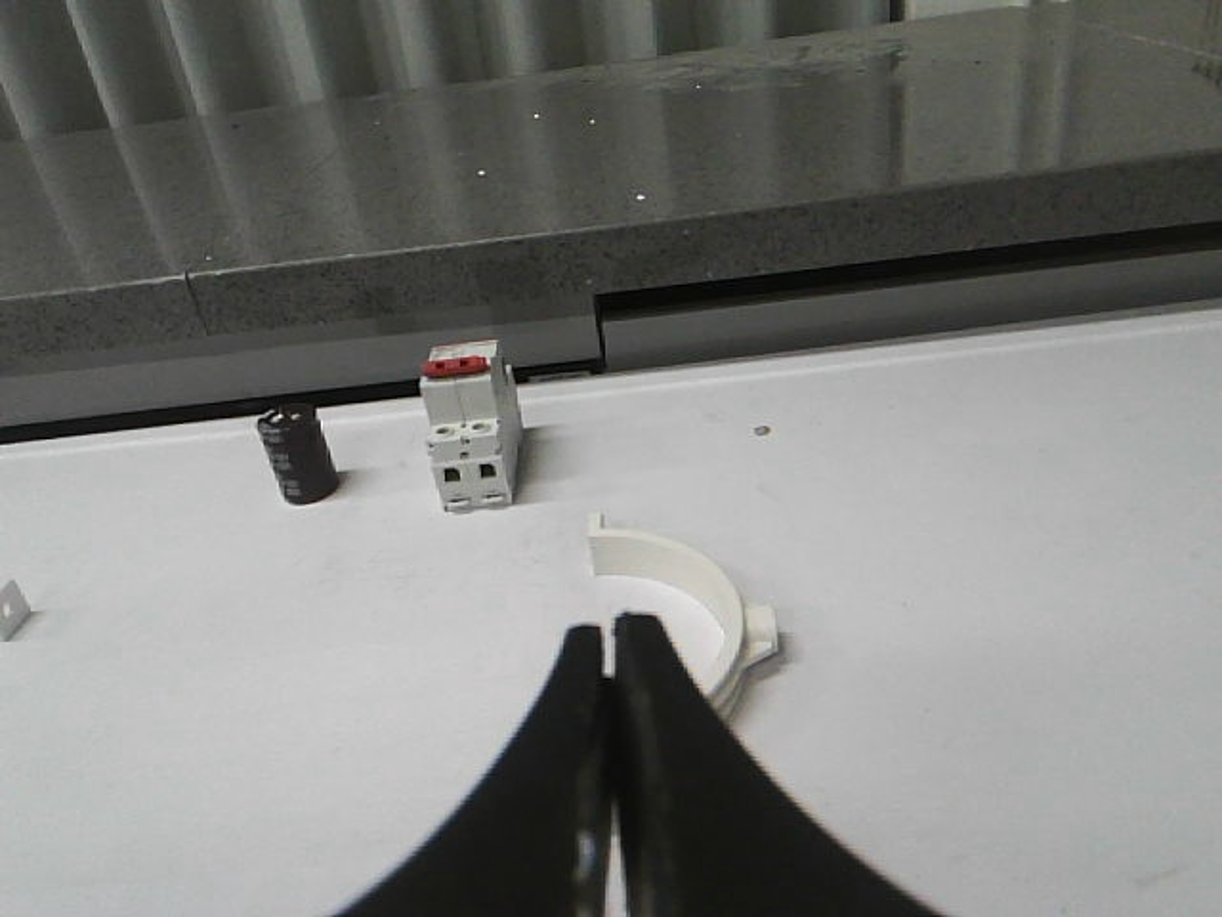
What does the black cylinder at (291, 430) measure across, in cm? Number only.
2.8
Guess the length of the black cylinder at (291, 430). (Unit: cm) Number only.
5.2
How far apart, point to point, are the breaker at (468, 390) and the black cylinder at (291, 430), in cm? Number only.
9.8
